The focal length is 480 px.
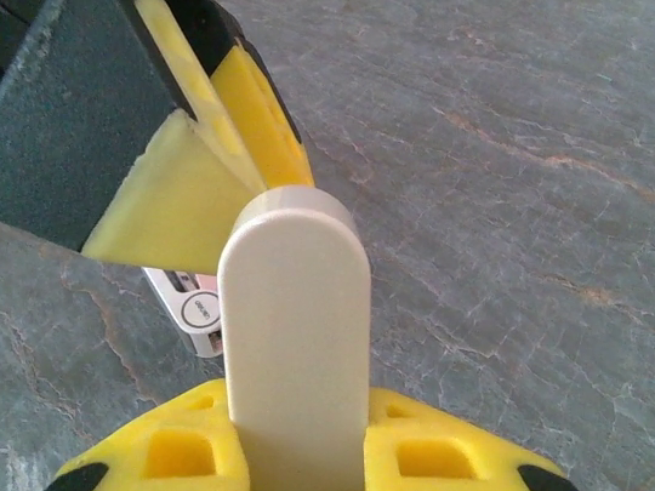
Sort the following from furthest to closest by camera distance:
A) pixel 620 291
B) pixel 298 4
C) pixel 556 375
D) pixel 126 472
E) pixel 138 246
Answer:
pixel 298 4 > pixel 620 291 > pixel 556 375 > pixel 138 246 > pixel 126 472

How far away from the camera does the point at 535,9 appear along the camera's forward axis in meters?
0.48

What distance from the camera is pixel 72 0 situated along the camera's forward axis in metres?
0.08

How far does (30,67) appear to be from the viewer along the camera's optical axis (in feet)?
0.28

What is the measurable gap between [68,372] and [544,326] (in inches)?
9.90

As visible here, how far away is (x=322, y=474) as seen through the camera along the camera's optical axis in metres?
0.06

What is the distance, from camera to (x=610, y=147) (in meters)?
0.35

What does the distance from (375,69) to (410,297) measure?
0.760ft

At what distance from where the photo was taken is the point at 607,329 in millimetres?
257

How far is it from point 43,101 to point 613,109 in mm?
408

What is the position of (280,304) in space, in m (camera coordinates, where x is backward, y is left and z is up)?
(-0.065, 0.006, -0.008)

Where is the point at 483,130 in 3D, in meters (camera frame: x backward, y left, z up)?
(-0.360, -0.118, 0.087)

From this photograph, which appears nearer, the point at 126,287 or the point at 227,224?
the point at 227,224

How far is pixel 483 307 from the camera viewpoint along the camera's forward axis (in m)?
0.27

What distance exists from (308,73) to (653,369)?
0.32 meters

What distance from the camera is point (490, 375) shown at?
0.793 feet

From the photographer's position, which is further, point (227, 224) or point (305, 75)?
point (305, 75)
